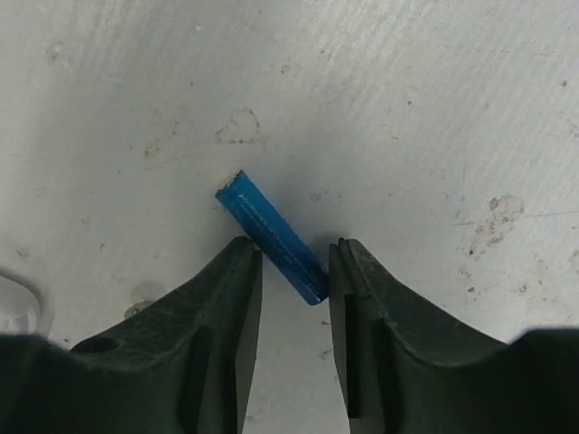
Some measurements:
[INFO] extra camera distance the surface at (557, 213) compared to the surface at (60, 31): 2.3cm.
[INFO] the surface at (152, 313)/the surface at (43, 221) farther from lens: The surface at (43, 221).
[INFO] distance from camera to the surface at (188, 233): 15.0cm.
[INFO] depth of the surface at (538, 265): 15.9cm.
